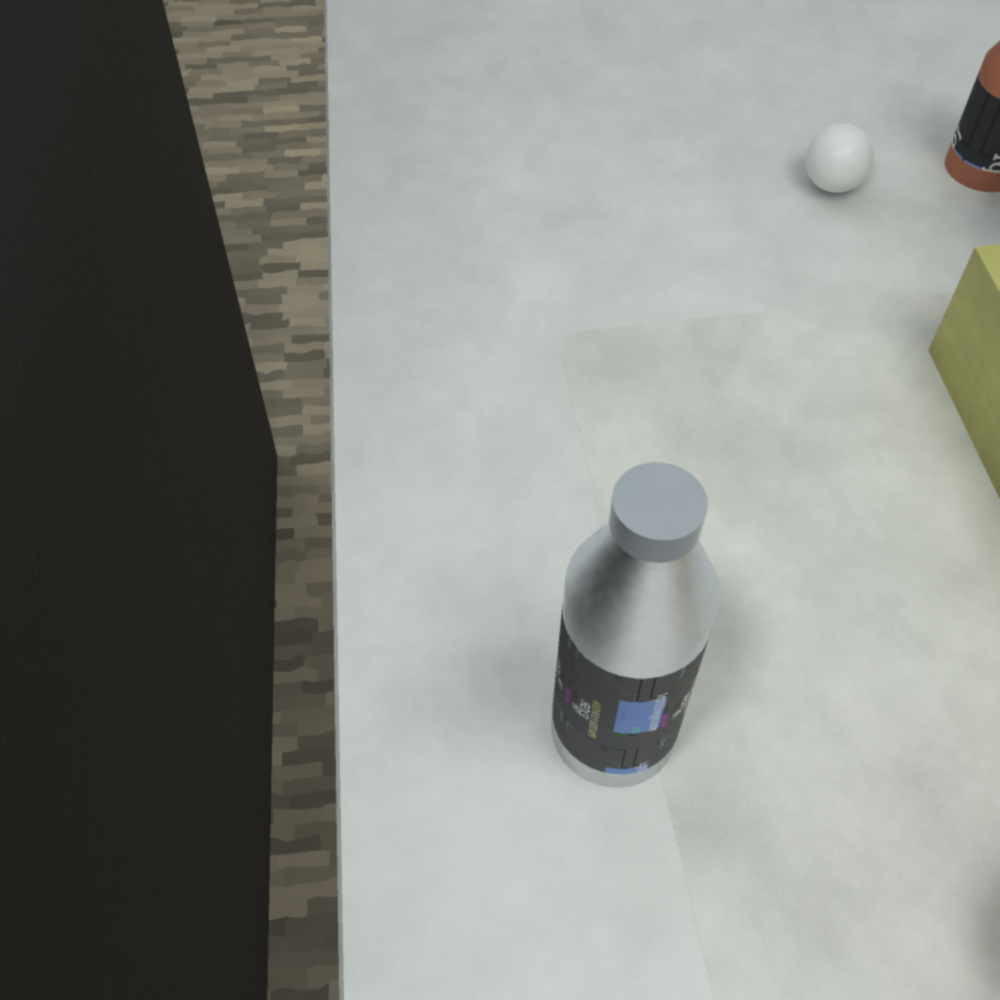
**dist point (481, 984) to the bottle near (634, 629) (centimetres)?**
16.2

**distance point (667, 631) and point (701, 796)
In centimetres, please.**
13.2

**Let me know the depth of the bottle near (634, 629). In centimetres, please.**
38.3

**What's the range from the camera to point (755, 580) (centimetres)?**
54.5

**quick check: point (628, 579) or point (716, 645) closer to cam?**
point (628, 579)

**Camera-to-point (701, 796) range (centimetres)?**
48.3

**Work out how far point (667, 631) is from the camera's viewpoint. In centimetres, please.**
38.3

